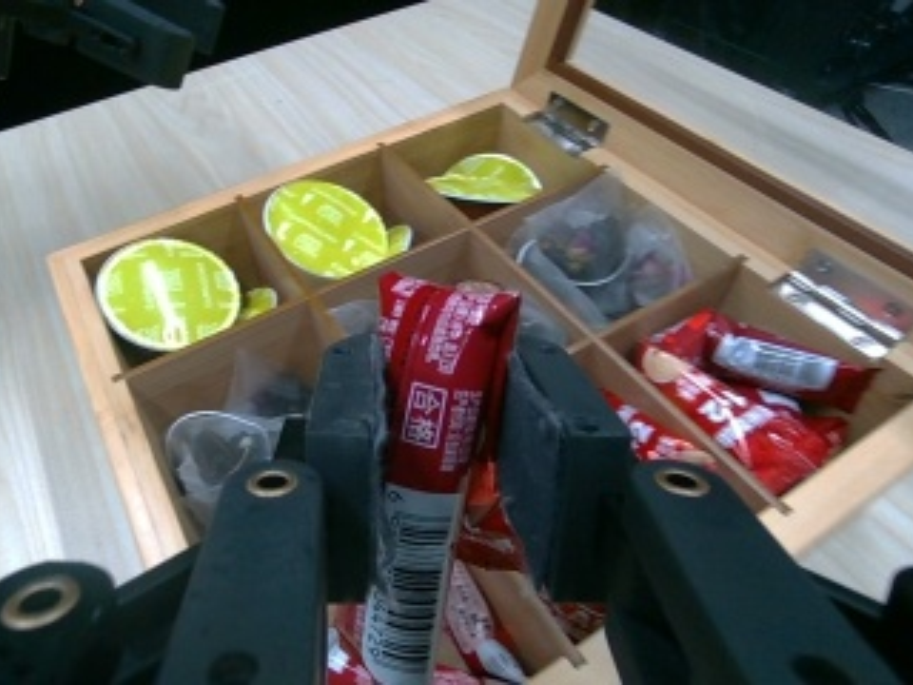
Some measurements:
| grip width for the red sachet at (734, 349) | 0.7 in. |
